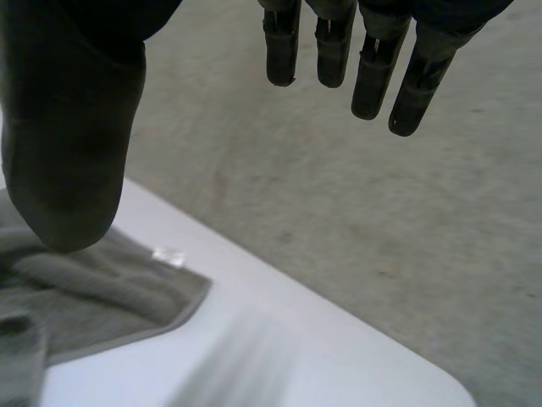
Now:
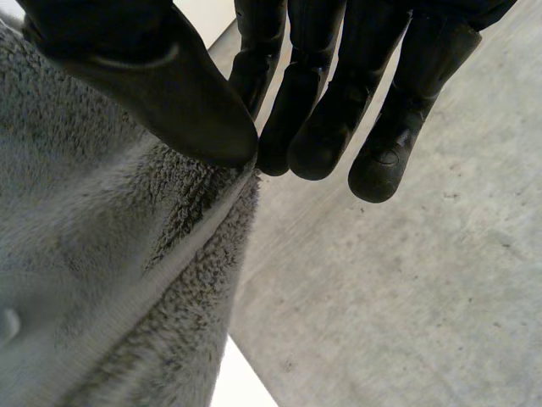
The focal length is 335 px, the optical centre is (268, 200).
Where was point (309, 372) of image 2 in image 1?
[308, 234]
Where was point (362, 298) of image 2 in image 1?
[337, 140]
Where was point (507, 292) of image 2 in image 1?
[482, 72]
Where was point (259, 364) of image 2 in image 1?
[257, 247]
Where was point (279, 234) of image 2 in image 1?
[229, 109]
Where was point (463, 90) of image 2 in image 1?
out of view
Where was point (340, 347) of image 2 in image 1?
[330, 197]
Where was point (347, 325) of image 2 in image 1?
[331, 173]
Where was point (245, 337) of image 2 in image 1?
[233, 227]
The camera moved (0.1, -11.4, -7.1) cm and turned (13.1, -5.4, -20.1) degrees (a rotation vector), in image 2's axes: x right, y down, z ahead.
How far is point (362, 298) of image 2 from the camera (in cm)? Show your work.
In image 1: (337, 140)
Lens distortion: small
With the camera's turn undone = (337, 140) rotated by (-13.1, 5.4, 20.1) degrees = (373, 249)
Disparity in y = 249 − 298 = -49 px
Pixels from centre = 249 − 200 = 49 px
Depth = (focal length × move down − pixels from centre × move ahead) / disparity = (335 × (-11.4) − 49 × (-7.1)) / (-49) = (-3819 − (-347.9)) / (-49) = -3471.1 / (-49) = 70.8 cm
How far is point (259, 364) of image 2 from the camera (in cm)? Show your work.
In image 1: (257, 247)
Lens distortion: small
With the camera's turn undone = (257, 247) rotated by (-13.1, 5.4, 20.1) degrees = (258, 326)
Disparity in y = 326 − 364 = -38 px
Pixels from centre = 326 − 200 = 126 px
Depth = (focal length × move down − pixels from centre × move ahead) / disparity = (335 × (-11.4) − 126 × (-7.1)) / (-38) = (-3819 − (-894.6)) / (-38) = -2924.4 / (-38) = 77.0 cm
